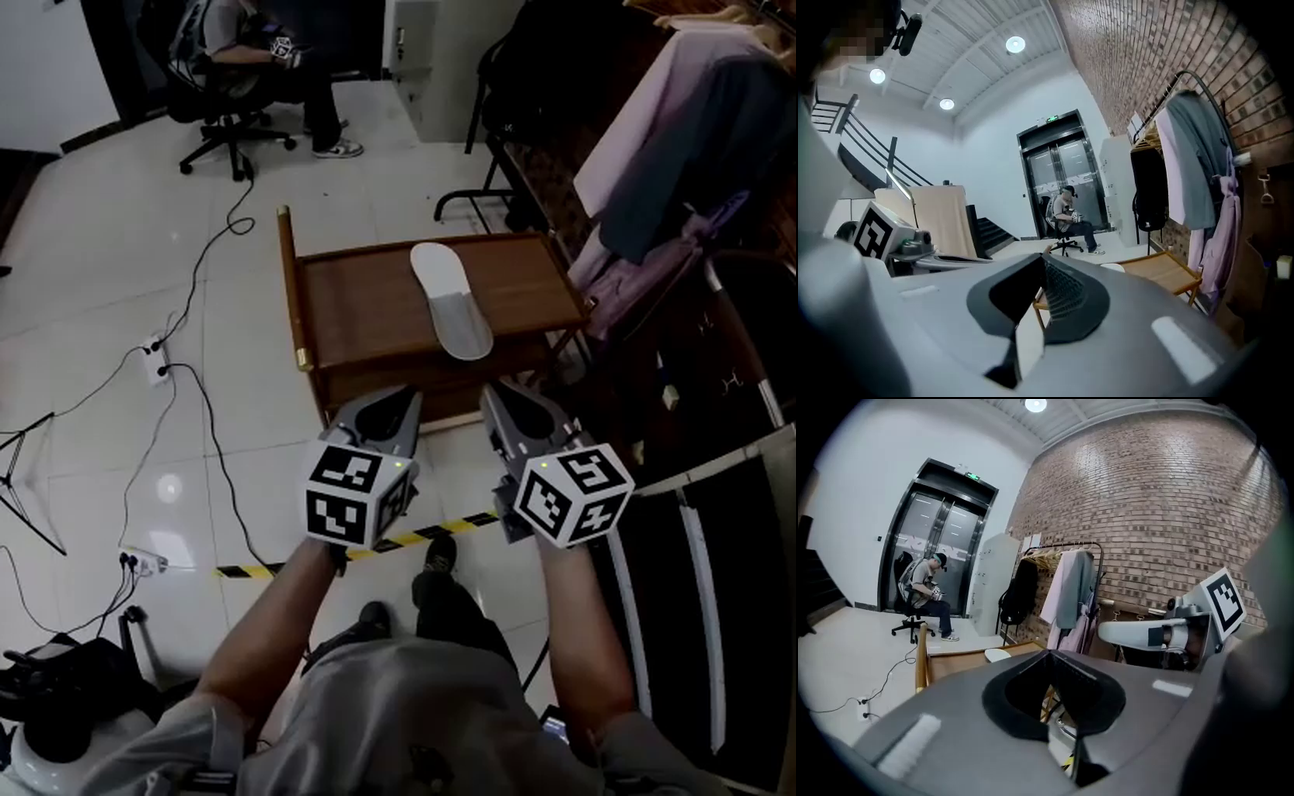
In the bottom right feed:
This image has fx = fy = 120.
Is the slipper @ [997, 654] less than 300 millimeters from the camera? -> no
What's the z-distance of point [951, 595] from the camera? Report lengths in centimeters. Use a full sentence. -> The range from the camera to point [951, 595] is 230.1 centimeters.
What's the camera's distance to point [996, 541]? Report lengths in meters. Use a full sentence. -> Point [996, 541] appears at a camera distance of 1.876 meters.
